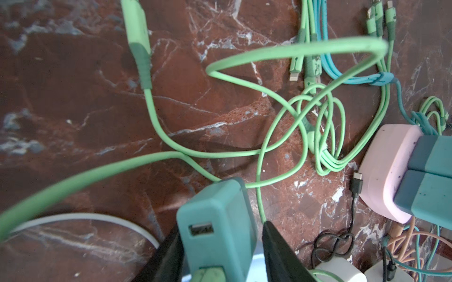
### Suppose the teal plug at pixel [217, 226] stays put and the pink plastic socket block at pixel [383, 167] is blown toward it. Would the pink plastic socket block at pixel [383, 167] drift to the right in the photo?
No.

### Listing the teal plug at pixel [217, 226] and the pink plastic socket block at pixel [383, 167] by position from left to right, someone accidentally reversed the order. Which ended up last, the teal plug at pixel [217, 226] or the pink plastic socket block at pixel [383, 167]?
The teal plug.

